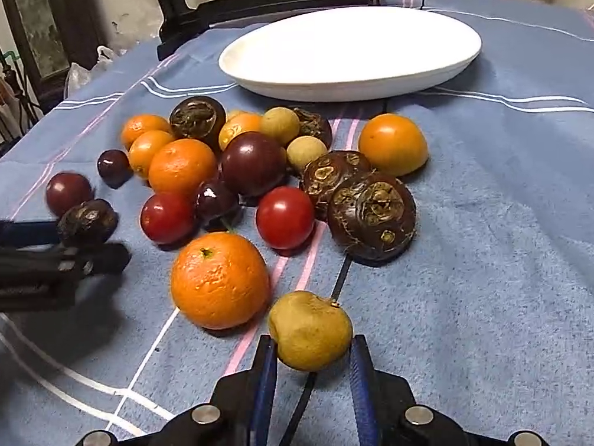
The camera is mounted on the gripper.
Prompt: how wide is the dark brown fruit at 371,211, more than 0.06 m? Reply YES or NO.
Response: NO

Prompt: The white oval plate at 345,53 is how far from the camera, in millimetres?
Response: roughly 342 mm

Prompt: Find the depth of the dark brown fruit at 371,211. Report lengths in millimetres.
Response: roughly 162 mm

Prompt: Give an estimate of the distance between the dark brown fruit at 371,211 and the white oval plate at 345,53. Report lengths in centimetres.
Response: roughly 26.4 cm

